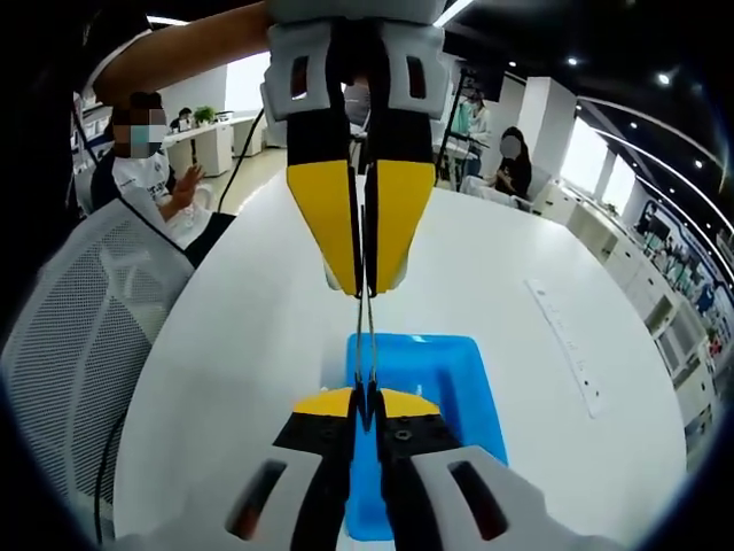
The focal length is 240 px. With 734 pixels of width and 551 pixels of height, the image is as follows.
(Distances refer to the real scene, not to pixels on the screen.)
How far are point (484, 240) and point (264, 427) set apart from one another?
52.7 cm

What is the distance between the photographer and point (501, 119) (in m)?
3.079

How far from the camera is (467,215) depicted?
59.4 cm

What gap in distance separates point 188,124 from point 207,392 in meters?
4.049

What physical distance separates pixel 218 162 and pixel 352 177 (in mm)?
3533

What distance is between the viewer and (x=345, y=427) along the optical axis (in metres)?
0.074

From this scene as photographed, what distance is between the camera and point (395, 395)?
0.096 meters

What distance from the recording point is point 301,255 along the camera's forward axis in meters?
0.357

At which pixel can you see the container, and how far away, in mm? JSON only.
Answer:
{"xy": [459, 380], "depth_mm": 216}

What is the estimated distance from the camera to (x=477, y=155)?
6.584 feet

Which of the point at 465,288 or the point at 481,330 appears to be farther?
the point at 465,288

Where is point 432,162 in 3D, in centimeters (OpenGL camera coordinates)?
(2.2, 4.1, -7.6)

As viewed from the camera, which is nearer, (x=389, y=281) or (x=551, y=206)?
(x=389, y=281)

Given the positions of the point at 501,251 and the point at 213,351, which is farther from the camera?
the point at 501,251

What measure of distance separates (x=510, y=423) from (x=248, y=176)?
334.8 cm

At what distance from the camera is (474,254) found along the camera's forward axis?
44.2 centimetres

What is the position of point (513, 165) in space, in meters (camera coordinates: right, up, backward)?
(1.257, 1.002, -1.680)

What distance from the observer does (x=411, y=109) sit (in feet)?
0.240
